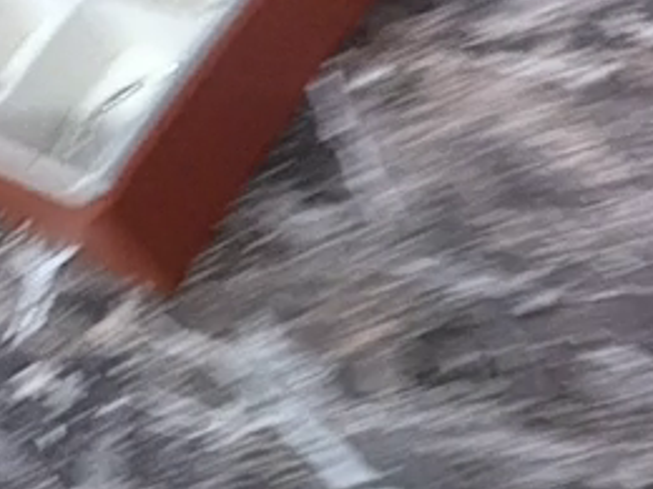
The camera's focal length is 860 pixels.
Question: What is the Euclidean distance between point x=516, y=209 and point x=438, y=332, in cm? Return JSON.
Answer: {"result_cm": 4.9}

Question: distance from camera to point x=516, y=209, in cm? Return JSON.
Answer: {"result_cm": 27.4}

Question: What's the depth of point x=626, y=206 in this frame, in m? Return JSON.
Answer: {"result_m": 0.266}

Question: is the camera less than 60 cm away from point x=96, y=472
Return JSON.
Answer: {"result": true}

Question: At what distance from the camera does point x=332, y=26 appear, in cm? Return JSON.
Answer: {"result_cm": 31.8}

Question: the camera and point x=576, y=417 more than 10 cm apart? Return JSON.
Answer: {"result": true}

